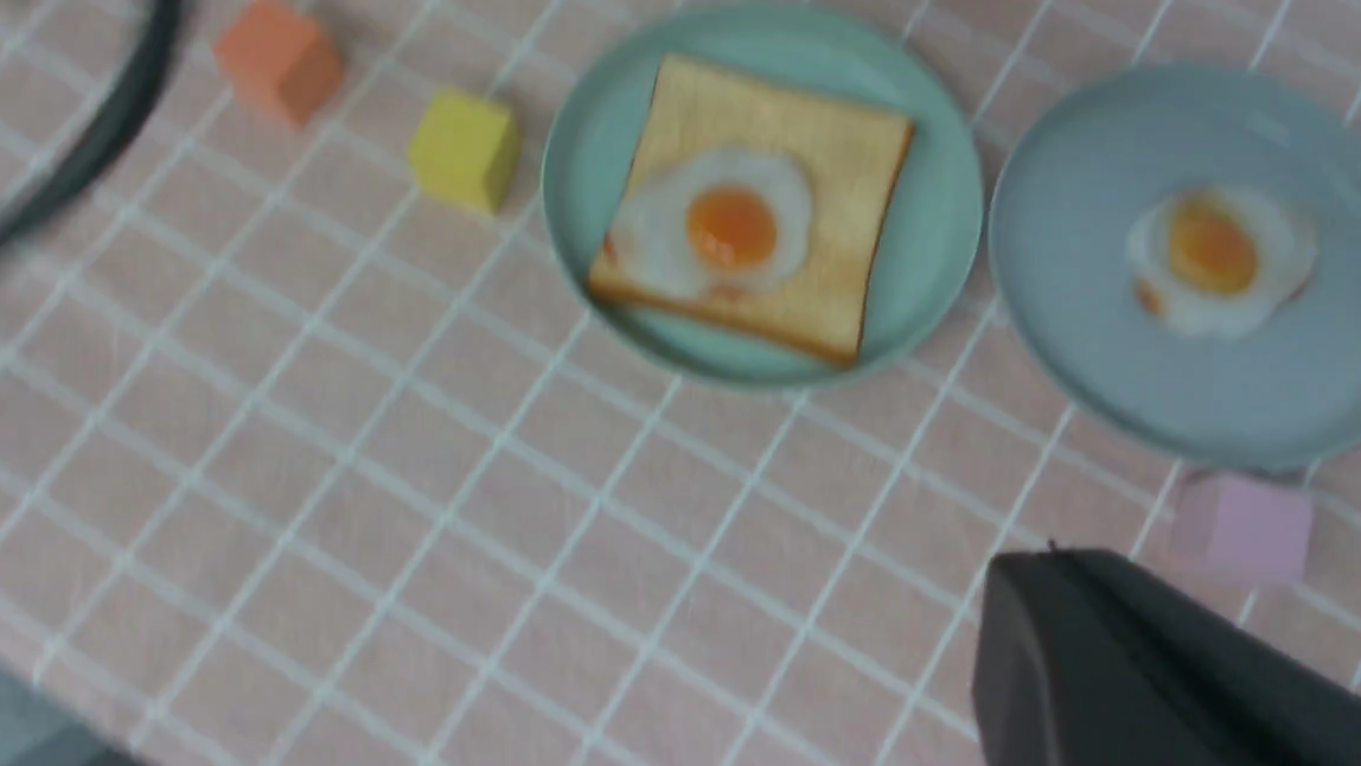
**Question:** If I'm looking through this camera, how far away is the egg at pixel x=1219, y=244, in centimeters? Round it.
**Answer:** about 46cm

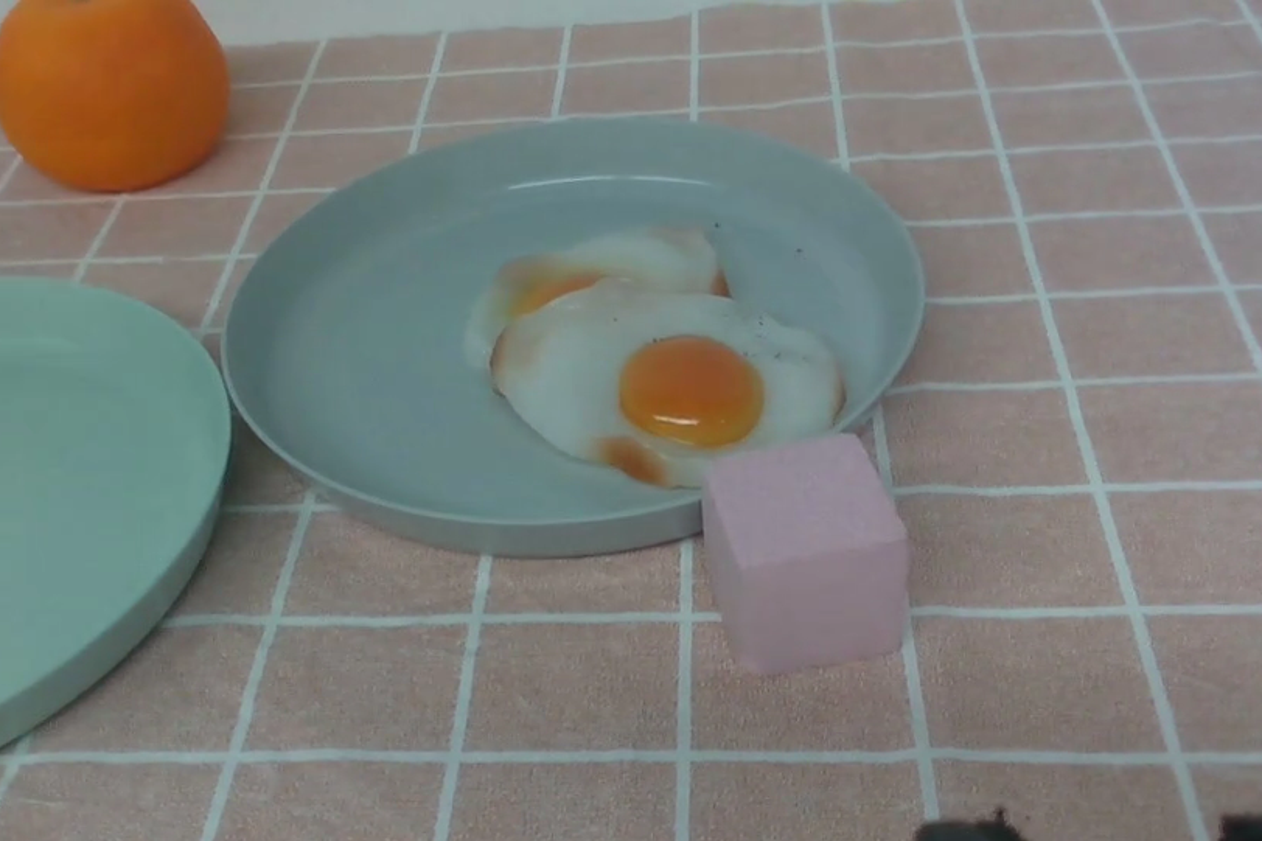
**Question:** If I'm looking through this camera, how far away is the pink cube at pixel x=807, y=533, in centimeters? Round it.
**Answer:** about 28cm

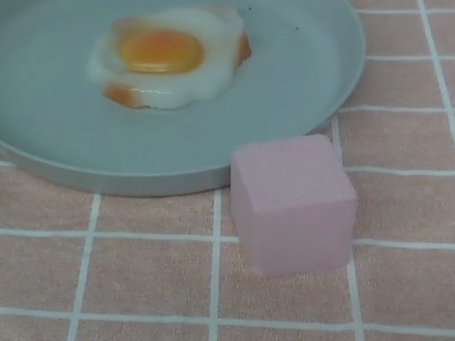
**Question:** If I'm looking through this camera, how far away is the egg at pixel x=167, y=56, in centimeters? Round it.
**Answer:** about 39cm

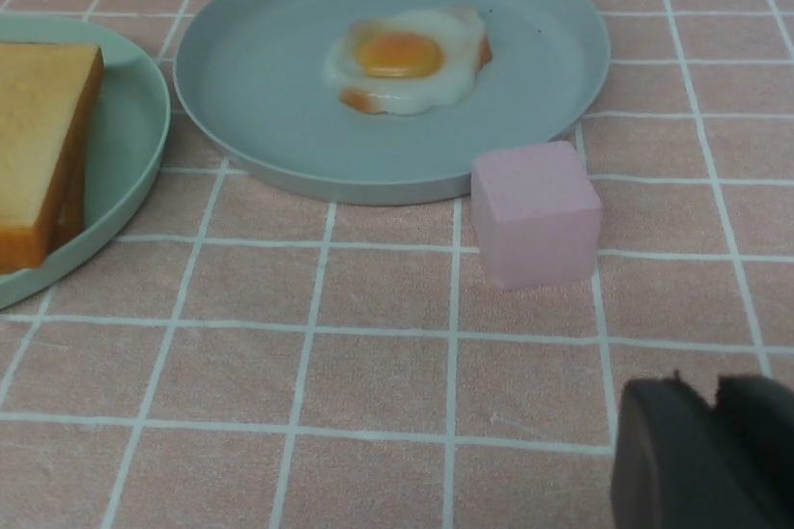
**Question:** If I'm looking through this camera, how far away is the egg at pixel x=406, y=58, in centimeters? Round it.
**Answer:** about 39cm

